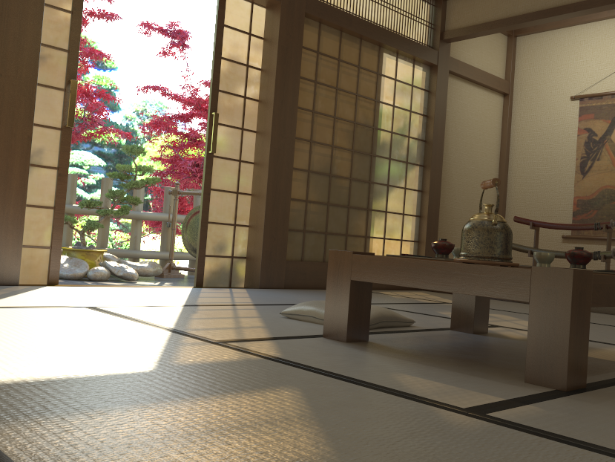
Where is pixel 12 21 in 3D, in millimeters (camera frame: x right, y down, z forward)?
(-1681, -1192, 3735)

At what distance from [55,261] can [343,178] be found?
258cm

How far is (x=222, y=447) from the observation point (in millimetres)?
1155

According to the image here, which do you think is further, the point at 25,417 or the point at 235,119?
the point at 235,119

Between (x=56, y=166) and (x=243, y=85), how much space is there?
163 centimetres

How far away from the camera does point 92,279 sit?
5864mm

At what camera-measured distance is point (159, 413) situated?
1342 millimetres

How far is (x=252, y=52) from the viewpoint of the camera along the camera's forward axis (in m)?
5.16

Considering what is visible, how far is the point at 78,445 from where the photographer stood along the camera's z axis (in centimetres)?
111

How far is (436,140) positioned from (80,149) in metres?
6.39

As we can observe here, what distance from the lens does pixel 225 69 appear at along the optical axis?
196 inches

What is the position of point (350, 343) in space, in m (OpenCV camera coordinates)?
(0.16, 0.43, 2.51)

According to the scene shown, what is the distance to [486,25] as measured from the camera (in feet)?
20.1

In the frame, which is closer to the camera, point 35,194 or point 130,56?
point 35,194

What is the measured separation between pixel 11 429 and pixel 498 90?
22.7 feet

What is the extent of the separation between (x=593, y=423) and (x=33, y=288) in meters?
3.09

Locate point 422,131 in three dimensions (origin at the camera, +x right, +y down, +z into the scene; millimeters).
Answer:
(1137, -987, 6488)

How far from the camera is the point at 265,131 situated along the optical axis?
5116 mm

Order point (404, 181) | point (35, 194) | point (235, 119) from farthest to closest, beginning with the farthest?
point (404, 181) → point (235, 119) → point (35, 194)

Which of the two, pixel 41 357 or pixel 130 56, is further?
pixel 130 56

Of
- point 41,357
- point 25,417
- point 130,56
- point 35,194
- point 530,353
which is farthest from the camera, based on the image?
point 130,56

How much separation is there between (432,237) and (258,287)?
221cm

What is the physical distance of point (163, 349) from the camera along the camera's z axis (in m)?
2.08
